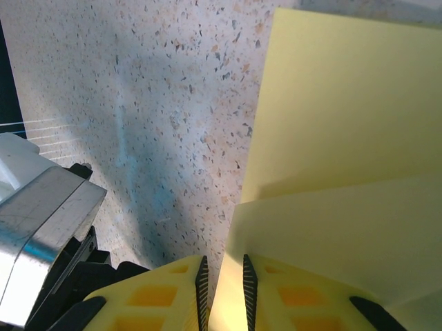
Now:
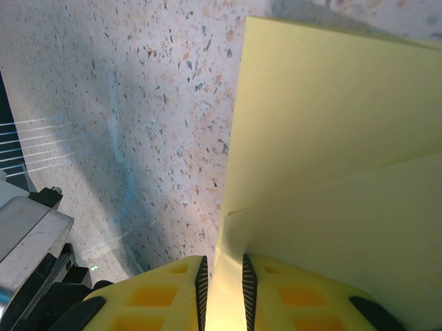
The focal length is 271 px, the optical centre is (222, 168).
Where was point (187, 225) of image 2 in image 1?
[207, 208]
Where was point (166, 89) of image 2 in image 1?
[193, 79]
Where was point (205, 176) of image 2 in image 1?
[228, 159]
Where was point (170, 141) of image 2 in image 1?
[193, 128]
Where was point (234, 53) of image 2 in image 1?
[262, 43]
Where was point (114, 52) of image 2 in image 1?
[140, 47]
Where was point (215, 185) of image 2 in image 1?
[238, 167]
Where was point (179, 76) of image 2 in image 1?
[207, 67]
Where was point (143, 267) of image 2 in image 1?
[157, 256]
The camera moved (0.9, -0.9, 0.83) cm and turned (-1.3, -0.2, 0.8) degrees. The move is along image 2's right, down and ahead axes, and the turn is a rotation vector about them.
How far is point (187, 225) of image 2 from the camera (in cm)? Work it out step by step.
Same point in image 1: (207, 208)
Lens distortion: small
With the camera's turn undone = (207, 208) rotated by (1.3, 0.2, -0.8) degrees = (209, 202)
Disparity in y = 202 − 225 = -23 px
Pixels from centre = 202 − 168 = 34 px
Depth = (focal length × move down − pixels from centre × move ahead) / disparity = (271 × (-0.9) − 34 × 0.83) / (-23) = (-243.9 − 28.22) / (-23) = -272.12 / (-23) = 11.8 cm
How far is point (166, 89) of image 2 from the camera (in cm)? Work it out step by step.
Same point in image 1: (193, 79)
Lens distortion: small
With the camera's turn undone = (193, 79) rotated by (1.3, 0.2, -0.8) degrees = (192, 73)
Disparity in x = 192 − 166 = 26 px
Pixels from centre = 192 − 222 = -30 px
Depth = (focal length × move right − pixels from centre × move ahead) / disparity = (271 × 0.9 − (-30) × 0.83) / 26 = (243.9 − (-24.9)) / 26 = 268.8 / 26 = 10.3 cm
